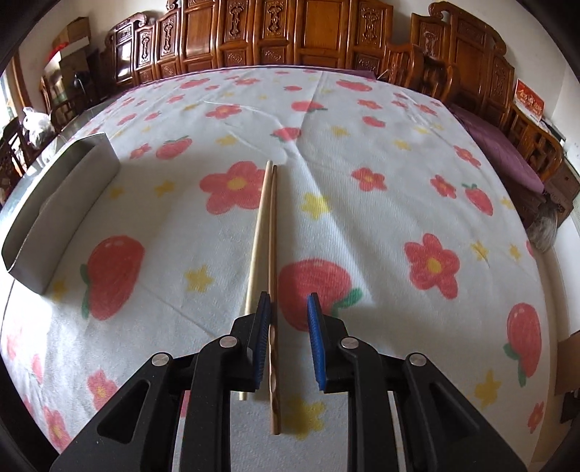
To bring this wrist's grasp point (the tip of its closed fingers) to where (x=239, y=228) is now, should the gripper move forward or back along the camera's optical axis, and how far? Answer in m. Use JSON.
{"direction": "forward", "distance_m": 0.035}

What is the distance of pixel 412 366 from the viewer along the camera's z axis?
0.060 m

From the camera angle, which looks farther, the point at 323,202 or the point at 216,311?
the point at 323,202

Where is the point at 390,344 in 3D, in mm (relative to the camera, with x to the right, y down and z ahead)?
(63, 61, 118)

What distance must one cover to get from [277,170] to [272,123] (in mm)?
101

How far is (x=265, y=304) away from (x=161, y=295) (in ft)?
0.261

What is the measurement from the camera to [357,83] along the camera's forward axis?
0.383m

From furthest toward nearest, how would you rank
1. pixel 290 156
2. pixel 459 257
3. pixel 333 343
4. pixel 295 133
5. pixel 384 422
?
pixel 295 133
pixel 290 156
pixel 459 257
pixel 333 343
pixel 384 422

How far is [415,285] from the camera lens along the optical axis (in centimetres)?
13.9

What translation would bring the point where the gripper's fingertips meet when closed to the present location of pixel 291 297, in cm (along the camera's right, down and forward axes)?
(0.1, -0.4, 0.7)

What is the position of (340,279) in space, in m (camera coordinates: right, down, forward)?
(0.034, 0.022, 0.143)

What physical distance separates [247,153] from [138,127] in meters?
0.261

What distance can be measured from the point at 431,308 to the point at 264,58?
1295mm

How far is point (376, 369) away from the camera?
6.1 cm

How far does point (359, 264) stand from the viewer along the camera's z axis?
148mm

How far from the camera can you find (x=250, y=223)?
0.549ft

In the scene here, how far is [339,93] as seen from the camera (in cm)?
33.3

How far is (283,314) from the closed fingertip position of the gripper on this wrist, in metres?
0.007

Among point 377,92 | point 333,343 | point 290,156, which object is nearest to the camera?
point 333,343

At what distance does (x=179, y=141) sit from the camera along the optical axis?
9.50 inches

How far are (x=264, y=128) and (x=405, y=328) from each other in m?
0.257

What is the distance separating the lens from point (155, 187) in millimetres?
194

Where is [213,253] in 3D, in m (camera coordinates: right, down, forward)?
(-0.053, 0.006, 0.153)

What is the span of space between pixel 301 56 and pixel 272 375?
1.269 meters

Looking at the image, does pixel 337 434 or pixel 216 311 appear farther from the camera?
pixel 216 311

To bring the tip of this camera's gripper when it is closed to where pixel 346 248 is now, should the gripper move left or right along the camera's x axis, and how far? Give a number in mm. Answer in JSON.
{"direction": "right", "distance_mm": 39}

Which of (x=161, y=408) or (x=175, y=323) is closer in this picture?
(x=161, y=408)
